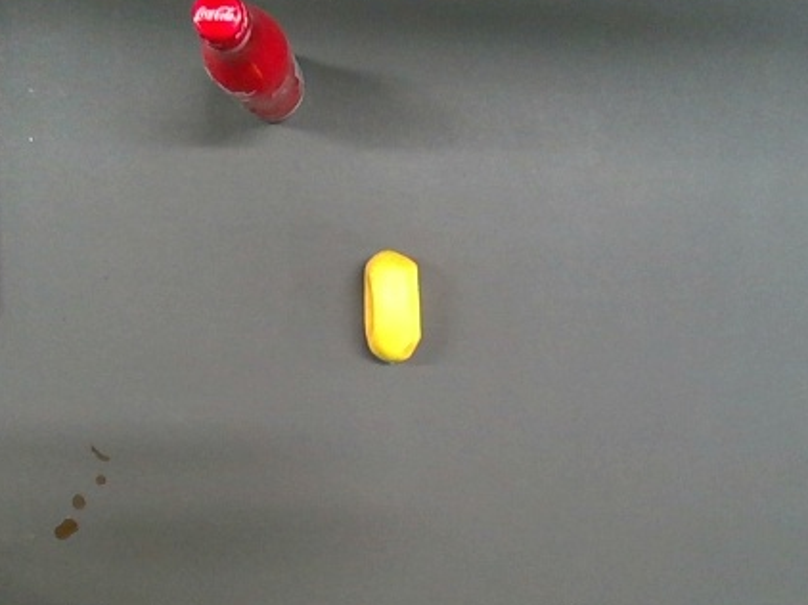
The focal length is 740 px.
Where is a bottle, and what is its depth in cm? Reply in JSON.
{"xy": [247, 54], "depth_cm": 41.2}
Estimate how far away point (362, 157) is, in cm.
56.1
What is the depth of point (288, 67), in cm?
47.0
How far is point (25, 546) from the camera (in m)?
0.614
